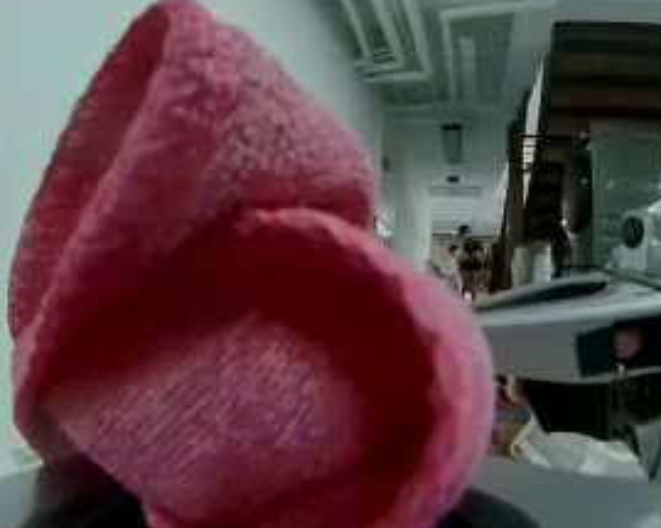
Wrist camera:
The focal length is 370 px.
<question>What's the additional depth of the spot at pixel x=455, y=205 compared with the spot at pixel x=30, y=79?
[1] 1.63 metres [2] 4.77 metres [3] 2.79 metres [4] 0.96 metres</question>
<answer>[2]</answer>
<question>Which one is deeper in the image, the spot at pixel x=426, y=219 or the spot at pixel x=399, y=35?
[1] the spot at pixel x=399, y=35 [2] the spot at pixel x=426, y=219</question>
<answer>[2]</answer>
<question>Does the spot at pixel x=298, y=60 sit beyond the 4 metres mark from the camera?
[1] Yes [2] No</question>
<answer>[2]</answer>
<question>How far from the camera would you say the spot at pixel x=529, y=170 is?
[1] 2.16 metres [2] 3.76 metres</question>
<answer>[2]</answer>
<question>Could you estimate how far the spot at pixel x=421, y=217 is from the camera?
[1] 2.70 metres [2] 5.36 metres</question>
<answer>[2]</answer>
